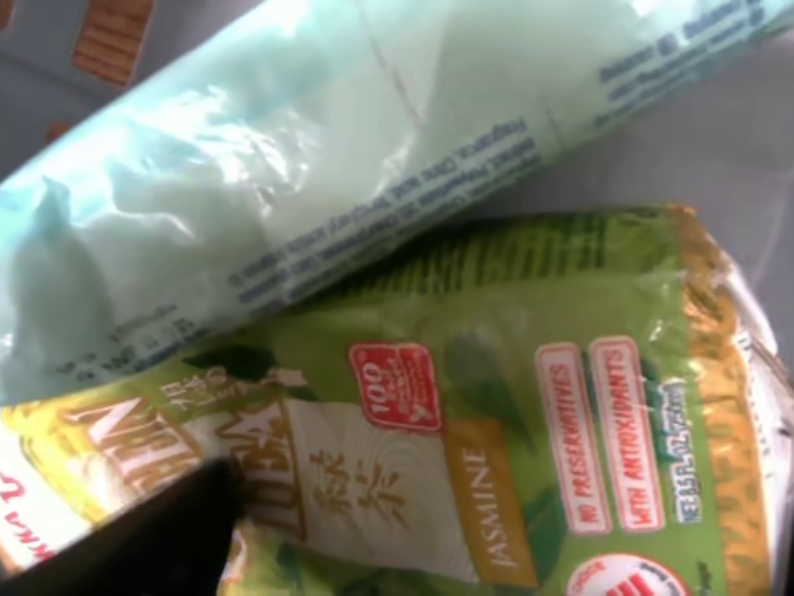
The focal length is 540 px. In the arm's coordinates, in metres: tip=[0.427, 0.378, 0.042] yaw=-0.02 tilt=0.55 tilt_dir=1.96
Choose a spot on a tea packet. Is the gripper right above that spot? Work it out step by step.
Tea packet: pixel (485, 447)
Where the gripper would land: (464, 490)
Gap right in the picture: about 0.009 m
Gap up in the picture: about 0.014 m
Picture right, in the arm's axes = (cos(yaw), sin(yaw)) = (cos(-0.02), sin(-0.02)) = (1.000, -0.020)
Picture up, in the arm's axes = (-sin(yaw), cos(yaw)) = (0.020, 1.000)
Move = gap right * picture right + gap up * picture up = 0.009 * (1.000, -0.020) + 0.014 * (0.020, 1.000) = (0.009, 0.014) m
Goal = tip + move = (0.427, 0.378) + (0.009, 0.014) = (0.436, 0.392) m
Distance to move = sqrt(0.009^2 + 0.014^2) = 0.017 m
Lined up (within 0.02 m)? 0.017 < 0.02, so yes
